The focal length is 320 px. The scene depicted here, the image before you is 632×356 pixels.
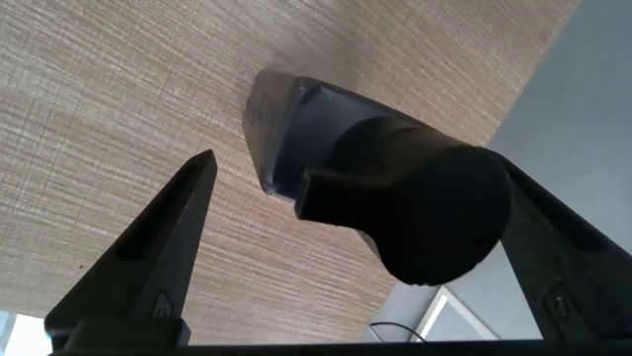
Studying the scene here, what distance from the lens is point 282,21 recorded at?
0.544 ft

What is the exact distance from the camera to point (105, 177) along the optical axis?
0.545ft

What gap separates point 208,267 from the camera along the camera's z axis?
0.200m

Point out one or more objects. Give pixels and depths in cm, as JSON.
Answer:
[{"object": "bottle", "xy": [295, 125], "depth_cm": 8.7}]

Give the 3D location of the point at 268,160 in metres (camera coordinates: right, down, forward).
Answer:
(-0.013, -0.004, 0.090)

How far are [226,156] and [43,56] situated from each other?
0.300 feet

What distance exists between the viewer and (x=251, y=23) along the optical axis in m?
0.162

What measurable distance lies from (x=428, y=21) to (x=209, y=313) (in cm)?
22.7

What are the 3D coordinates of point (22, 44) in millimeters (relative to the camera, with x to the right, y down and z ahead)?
(-128, -57, 140)

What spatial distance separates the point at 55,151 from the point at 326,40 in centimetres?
14.7

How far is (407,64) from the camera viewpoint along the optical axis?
19.2 centimetres

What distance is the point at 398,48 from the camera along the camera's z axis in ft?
0.614

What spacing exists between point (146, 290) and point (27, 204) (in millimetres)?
141

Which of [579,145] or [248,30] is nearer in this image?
[248,30]

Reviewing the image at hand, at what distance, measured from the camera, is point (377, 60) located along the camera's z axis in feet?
0.611

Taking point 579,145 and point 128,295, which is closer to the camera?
point 128,295

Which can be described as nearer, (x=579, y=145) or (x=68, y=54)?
(x=68, y=54)

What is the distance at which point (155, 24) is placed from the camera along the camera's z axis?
0.495ft
